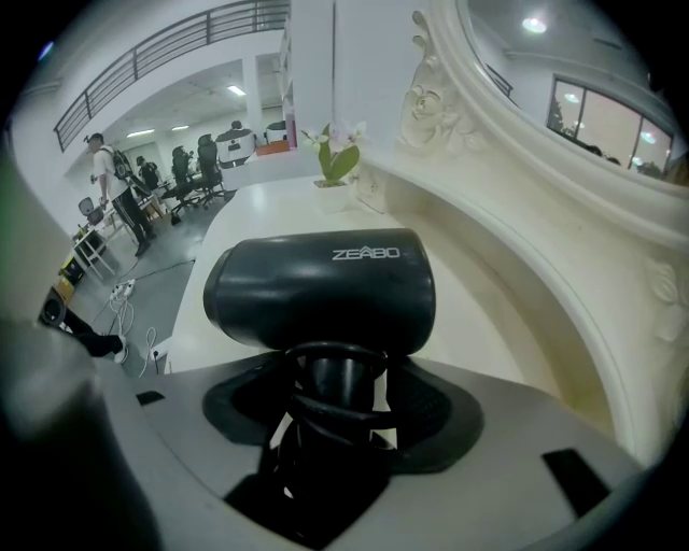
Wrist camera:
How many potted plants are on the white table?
There is one potted plant on the table.

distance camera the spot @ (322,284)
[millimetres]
Depth: 79 millimeters.

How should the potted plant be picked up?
Gently by its pot, not the leaves or flowers.

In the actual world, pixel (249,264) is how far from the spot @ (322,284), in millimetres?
About 46 millimeters.

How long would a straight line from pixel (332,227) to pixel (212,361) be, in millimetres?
Close to 249 millimeters.

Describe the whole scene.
A black hair dryer with its cord wrapped around the handle is in front of the camera, at a white dressing table with a carved mirror frame and a small potted plant. Behind it is an office-like room with black chairs, desks, cables on the grey floor and a person standing on the left. A railing runs along an upper level above.

